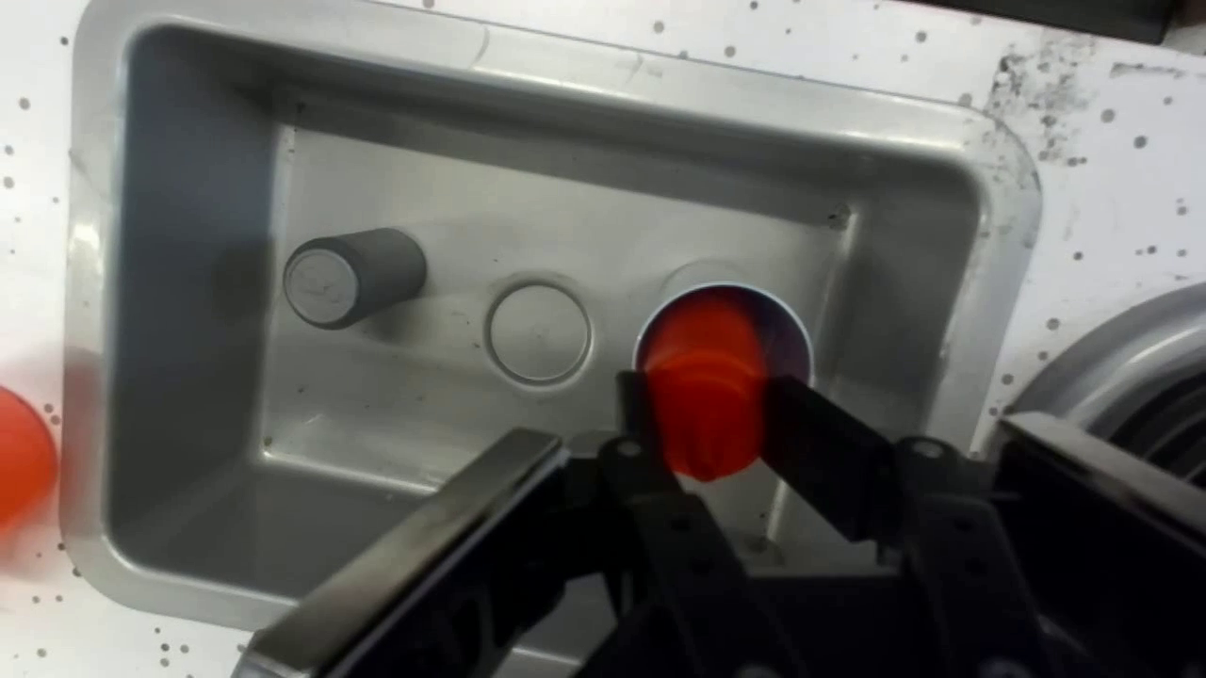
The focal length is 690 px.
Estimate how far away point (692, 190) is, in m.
0.25
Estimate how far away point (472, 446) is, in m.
0.27
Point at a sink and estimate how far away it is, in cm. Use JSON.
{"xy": [565, 67], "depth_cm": 17.5}
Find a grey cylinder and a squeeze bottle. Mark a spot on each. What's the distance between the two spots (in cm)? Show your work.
Grey cylinder: at (354, 278), depth ≈ 20.4 cm
Squeeze bottle: at (706, 413), depth ≈ 16.4 cm
Gap across the image ≈ 10.4 cm
Depth gap = 20.4 - 16.4 = 4.0 cm
Total distance = √(gap across the image² + depth gap²) = √(10.4² + 4.0²) = 11.1 cm
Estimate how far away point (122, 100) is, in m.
0.19
